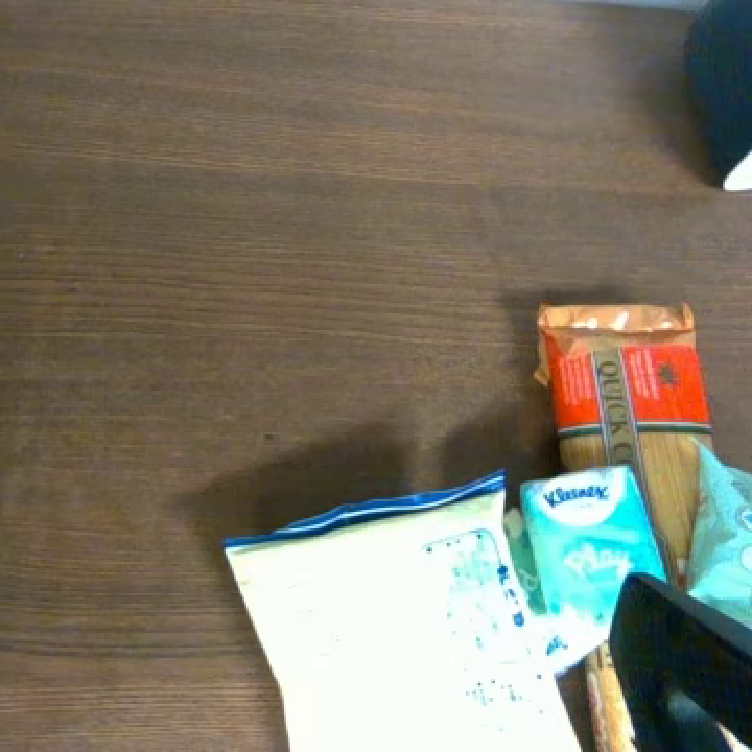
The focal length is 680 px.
How big is the sideways gap from the hand to the white-and-blue crinkled snack bag at (x=750, y=556), and which way? Right 8.5 inches.
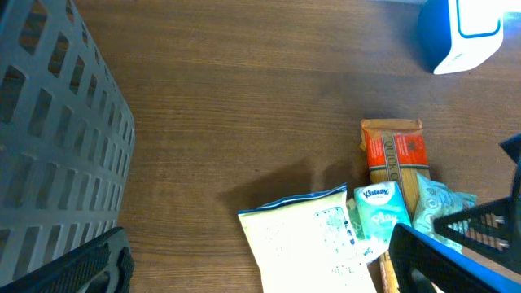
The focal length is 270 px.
How big is the sideways gap from the hand to the grey slotted basket at (x=67, y=137), and which way? Left 5.5 inches.
